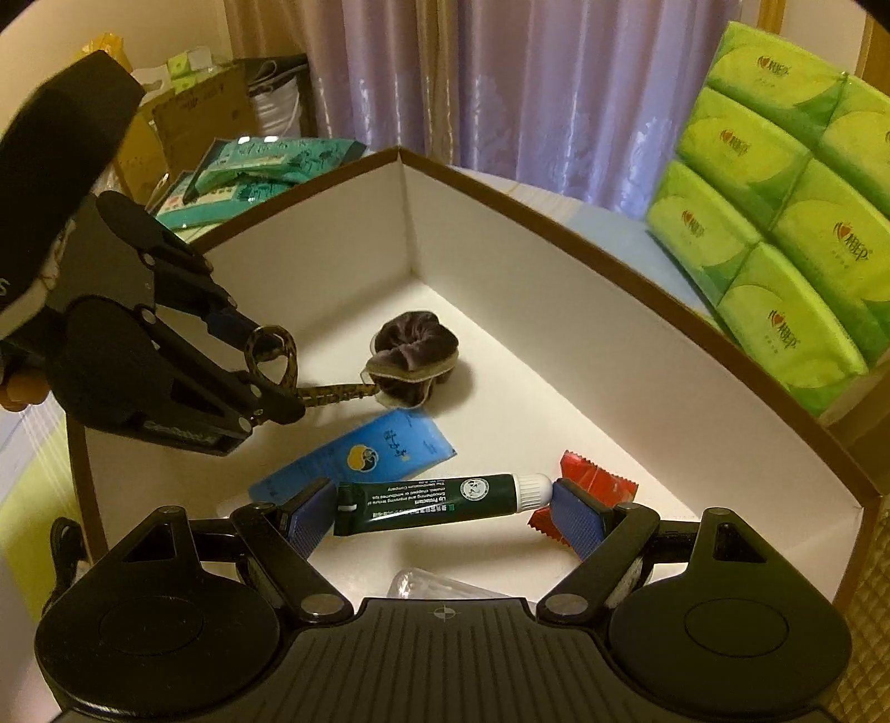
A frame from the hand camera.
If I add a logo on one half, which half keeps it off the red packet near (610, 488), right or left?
Left.
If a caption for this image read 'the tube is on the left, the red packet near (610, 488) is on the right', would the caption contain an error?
No.
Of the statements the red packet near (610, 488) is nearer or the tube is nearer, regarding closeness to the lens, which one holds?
The tube is nearer.
